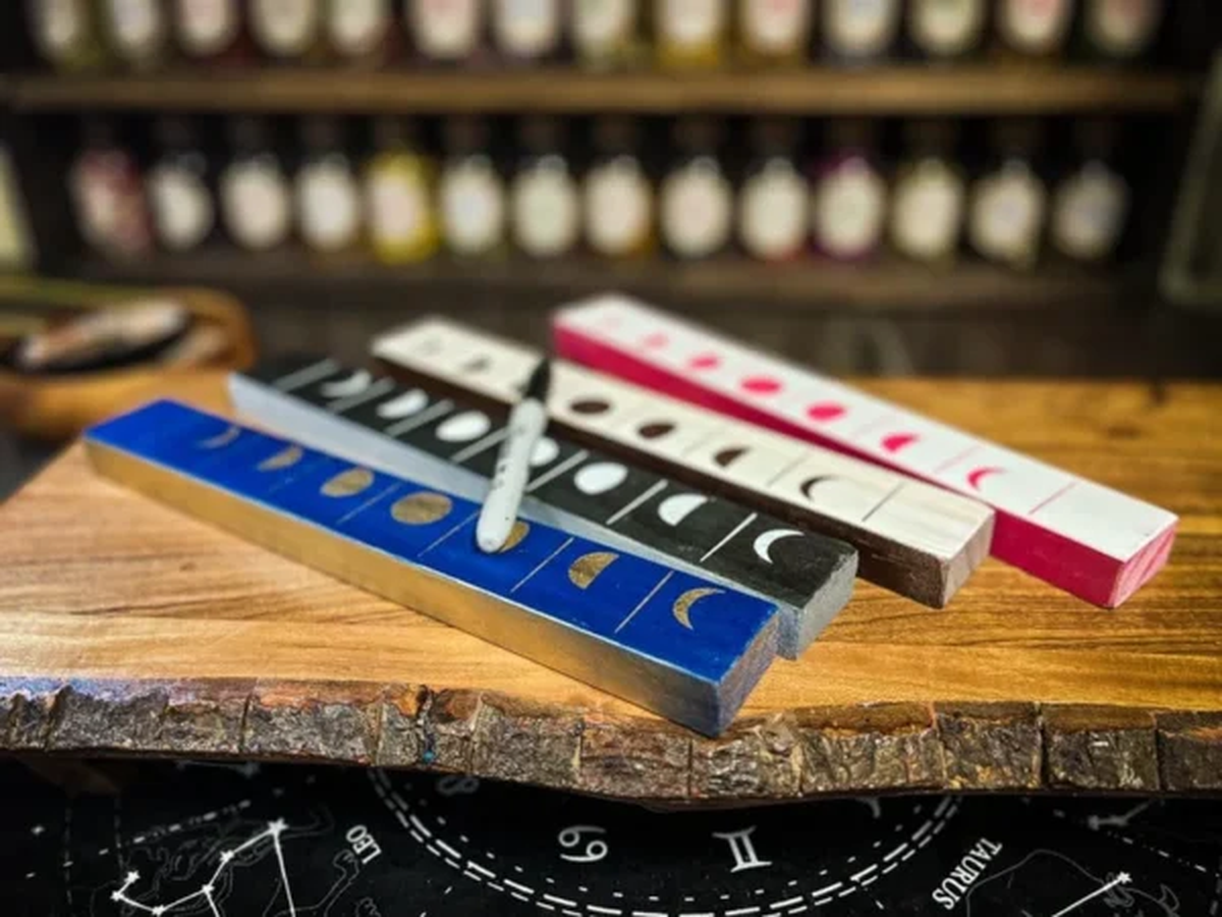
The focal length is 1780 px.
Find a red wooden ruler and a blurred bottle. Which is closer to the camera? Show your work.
Red wooden ruler: pixel (891, 437), depth: about 81.3 cm
Blurred bottle: pixel (1009, 196), depth: about 116.8 cm
Compare the depths: 81.3 < 116.8
Closer: red wooden ruler
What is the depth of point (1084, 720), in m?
0.714
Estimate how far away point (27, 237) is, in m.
1.234
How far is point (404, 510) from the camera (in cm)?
77.0
